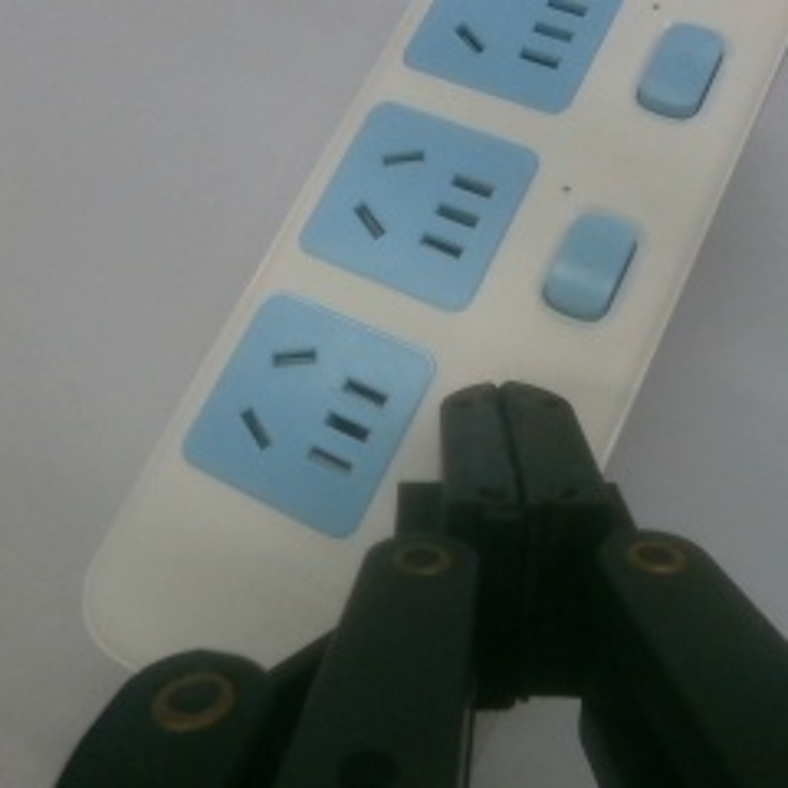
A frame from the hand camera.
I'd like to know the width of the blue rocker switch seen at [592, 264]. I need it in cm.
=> approximately 1.2 centimeters
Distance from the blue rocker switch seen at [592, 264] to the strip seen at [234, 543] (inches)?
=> approximately 3.0 inches
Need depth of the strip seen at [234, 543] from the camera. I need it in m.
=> approximately 0.117 meters
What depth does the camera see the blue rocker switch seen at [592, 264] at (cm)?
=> approximately 12.2 centimeters
